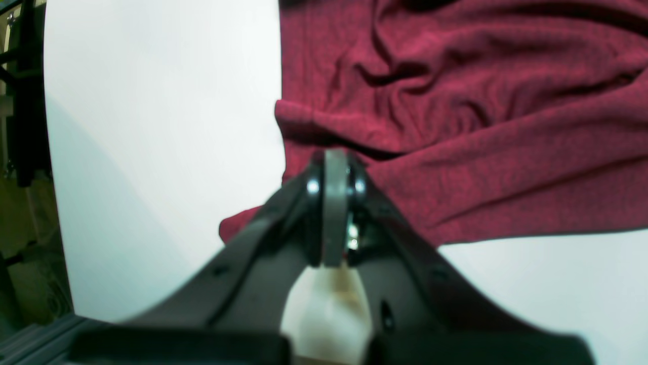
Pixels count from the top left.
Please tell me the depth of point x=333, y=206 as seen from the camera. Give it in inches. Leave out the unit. 3.7
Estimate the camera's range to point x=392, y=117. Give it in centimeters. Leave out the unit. 16.7
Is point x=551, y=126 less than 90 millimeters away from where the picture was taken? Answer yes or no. No.
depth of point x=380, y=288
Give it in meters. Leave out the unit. 0.082
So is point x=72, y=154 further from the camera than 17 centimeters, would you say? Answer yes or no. Yes.
